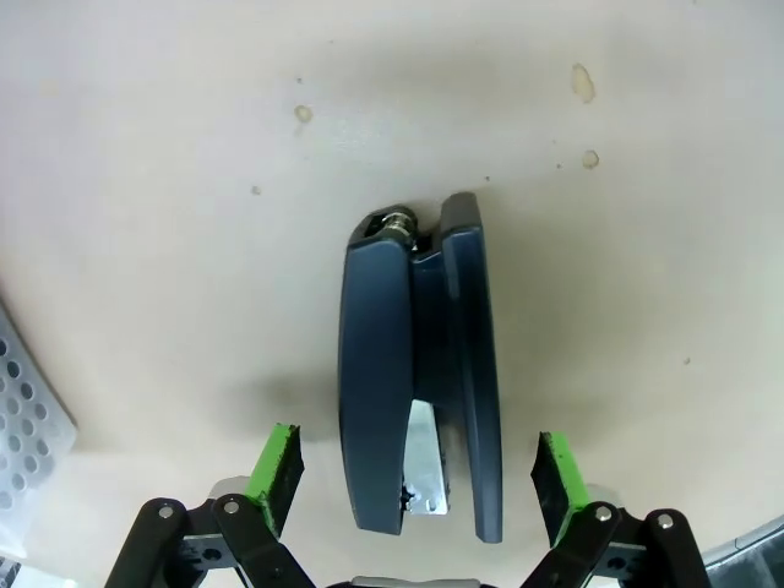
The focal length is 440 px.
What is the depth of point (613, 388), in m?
0.148
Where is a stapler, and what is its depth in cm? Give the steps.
Position in the image: (418, 354)
Edges: (339, 375), (495, 366)
Size in the image = sqrt((495 - 339)^2 + (375 - 366)^2) = 156 px
True size: about 4.0 cm
Distance = focal length * true size / size in the image = 440 * 4.0 / 156 = 11.3 cm
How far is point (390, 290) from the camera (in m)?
0.102
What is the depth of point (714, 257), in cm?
12.4
